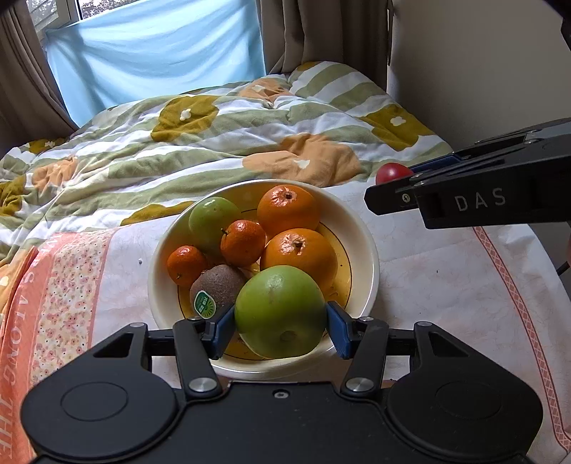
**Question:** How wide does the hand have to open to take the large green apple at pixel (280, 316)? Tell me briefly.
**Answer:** About 0.046 metres, judging by the image.

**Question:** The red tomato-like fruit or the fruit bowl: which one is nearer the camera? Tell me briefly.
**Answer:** Should be the red tomato-like fruit.

